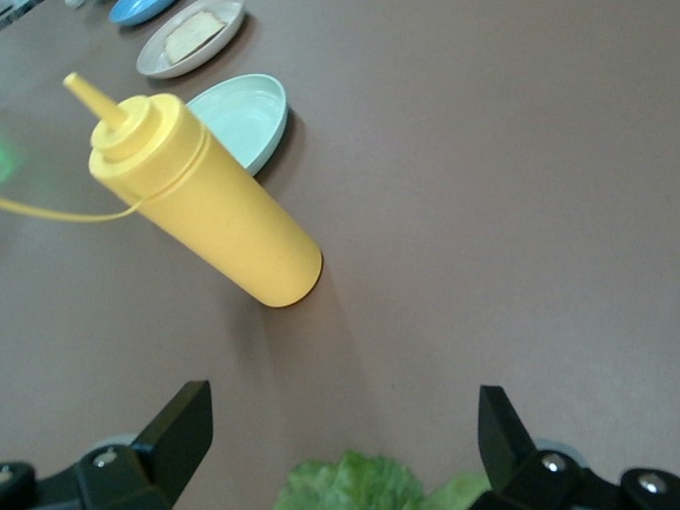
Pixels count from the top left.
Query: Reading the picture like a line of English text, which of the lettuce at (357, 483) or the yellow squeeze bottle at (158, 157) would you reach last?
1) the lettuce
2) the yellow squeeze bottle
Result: 1
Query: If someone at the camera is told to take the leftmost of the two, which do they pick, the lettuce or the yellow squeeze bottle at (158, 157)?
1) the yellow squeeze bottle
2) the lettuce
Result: 1
